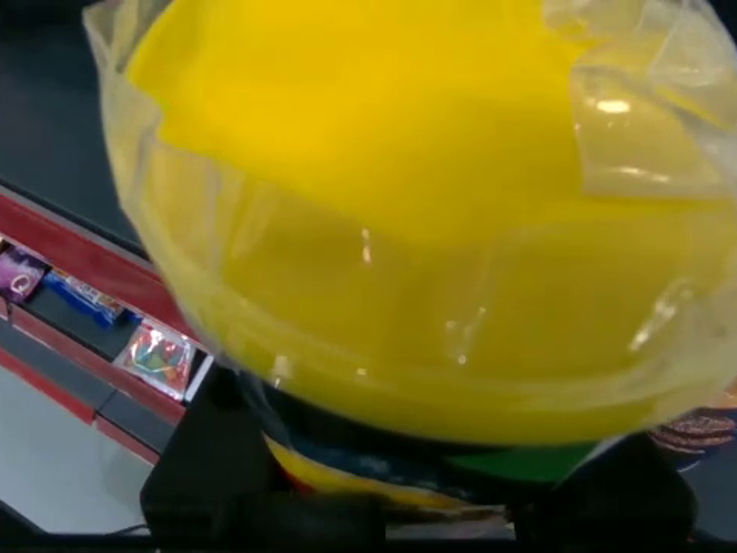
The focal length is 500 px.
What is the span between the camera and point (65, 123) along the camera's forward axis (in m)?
0.417

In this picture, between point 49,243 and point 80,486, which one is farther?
point 80,486

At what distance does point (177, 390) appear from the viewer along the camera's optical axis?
0.705 metres

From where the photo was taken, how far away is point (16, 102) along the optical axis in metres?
0.440

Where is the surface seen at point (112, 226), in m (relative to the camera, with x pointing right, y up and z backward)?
(-0.181, 0.035, -0.349)

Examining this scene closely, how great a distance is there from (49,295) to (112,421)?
15.63 inches

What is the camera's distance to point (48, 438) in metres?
1.091

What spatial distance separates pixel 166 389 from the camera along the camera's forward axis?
0.707 m

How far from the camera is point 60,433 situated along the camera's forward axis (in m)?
1.097

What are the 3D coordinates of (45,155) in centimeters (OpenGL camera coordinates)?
(-26.2, 9.8, -39.6)

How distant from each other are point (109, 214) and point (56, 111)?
0.151 m

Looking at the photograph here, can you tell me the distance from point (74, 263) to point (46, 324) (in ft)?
1.673

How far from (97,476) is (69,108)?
902mm

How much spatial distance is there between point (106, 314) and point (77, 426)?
1.685 ft

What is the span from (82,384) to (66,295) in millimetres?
422

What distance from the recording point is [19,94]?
44.6cm

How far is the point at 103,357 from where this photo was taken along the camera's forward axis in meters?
0.736

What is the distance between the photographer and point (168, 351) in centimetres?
72.0

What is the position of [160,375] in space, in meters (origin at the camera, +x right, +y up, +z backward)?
(-0.300, -0.143, -0.713)
